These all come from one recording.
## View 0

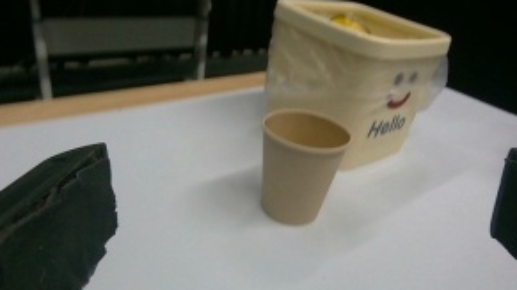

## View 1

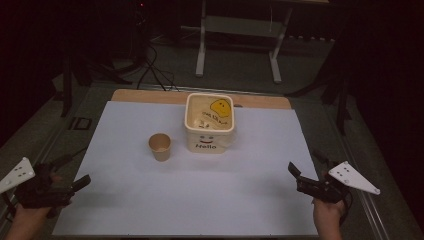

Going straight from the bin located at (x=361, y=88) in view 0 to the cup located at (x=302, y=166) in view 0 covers twelve centimetres.
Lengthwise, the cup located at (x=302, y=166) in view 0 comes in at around ten centimetres.
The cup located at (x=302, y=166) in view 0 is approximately six centimetres in width.
